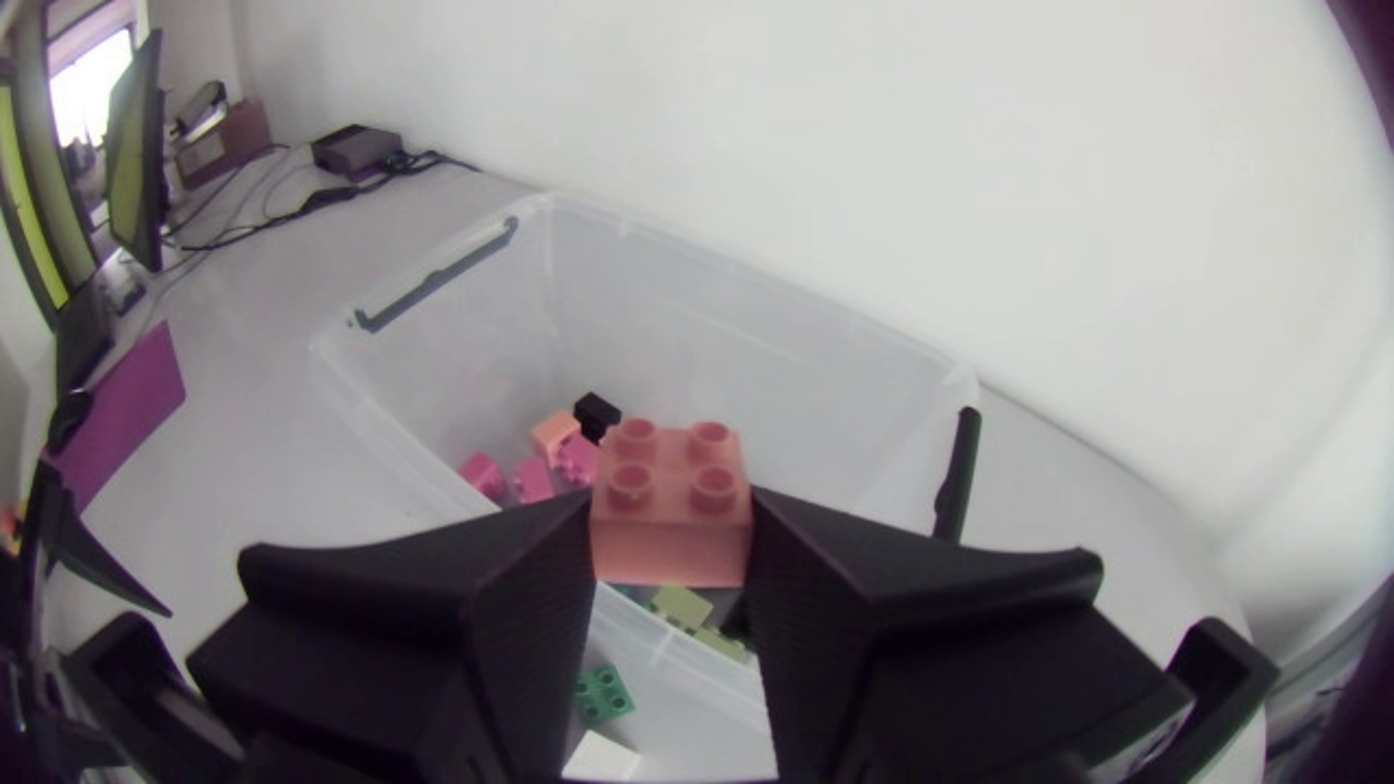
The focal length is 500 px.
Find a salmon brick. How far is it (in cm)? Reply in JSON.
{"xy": [671, 491], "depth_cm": 9.5}
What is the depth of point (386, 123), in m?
0.82
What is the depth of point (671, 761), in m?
0.22
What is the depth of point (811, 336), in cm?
25.3
